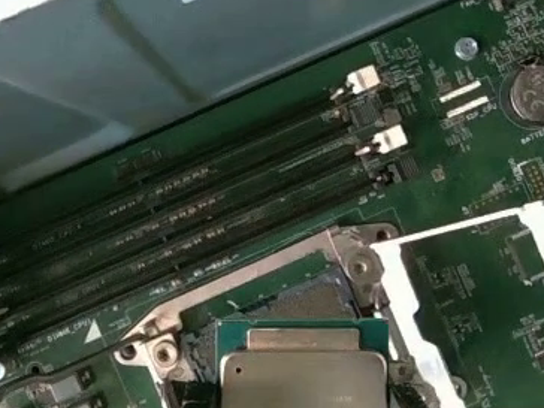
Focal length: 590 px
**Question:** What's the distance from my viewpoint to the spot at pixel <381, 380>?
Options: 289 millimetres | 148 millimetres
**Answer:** 148 millimetres

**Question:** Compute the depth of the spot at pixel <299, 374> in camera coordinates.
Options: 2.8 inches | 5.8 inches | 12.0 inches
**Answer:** 5.8 inches

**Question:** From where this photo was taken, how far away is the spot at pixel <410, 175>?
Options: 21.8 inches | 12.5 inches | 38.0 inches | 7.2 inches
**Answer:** 7.2 inches

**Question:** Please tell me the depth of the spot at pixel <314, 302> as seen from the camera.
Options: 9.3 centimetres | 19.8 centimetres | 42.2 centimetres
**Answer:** 19.8 centimetres

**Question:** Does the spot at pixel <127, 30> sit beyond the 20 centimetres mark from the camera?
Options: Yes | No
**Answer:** No

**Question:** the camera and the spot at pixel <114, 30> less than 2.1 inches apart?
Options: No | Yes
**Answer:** No

